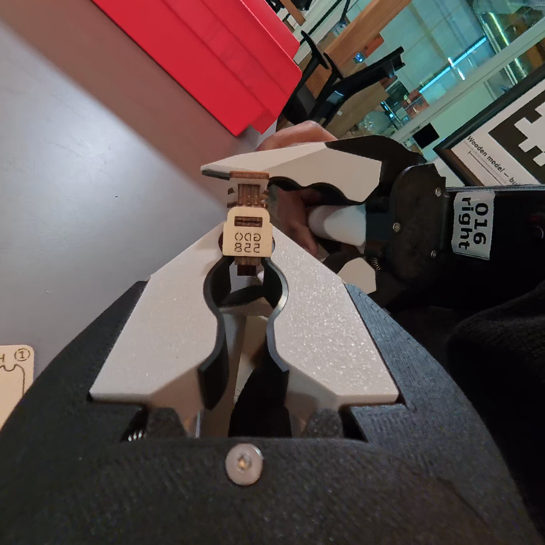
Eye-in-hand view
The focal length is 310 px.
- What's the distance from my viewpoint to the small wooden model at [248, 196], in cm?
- 11.9 cm
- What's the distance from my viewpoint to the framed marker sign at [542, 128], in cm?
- 61.7 cm
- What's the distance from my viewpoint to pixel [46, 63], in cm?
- 19.3 cm
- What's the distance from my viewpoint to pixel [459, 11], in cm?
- 462.2 cm
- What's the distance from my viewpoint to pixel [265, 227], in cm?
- 11.0 cm
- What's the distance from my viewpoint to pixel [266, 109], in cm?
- 33.2 cm
